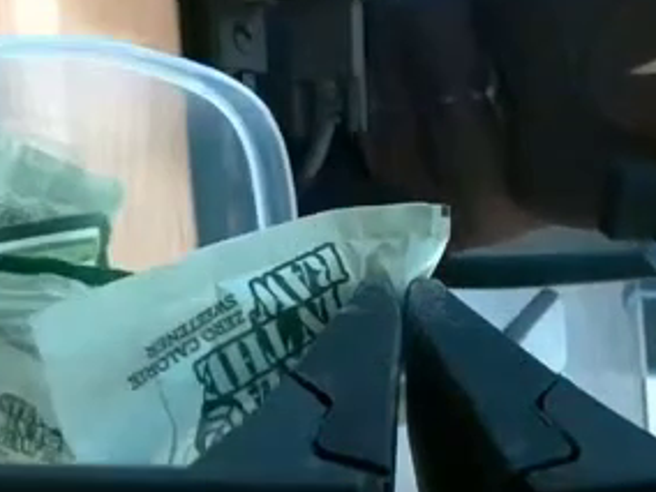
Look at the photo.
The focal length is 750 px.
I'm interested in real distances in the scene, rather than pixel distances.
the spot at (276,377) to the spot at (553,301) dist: 83.6 centimetres
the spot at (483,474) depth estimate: 6.8 centimetres
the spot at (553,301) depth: 89.4 centimetres
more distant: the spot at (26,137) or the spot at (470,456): The spot at (26,137)
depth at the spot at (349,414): 6.7 centimetres
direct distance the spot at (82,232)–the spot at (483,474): 8.5 centimetres
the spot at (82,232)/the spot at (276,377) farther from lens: The spot at (82,232)
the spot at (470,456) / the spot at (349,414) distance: 1.3 centimetres
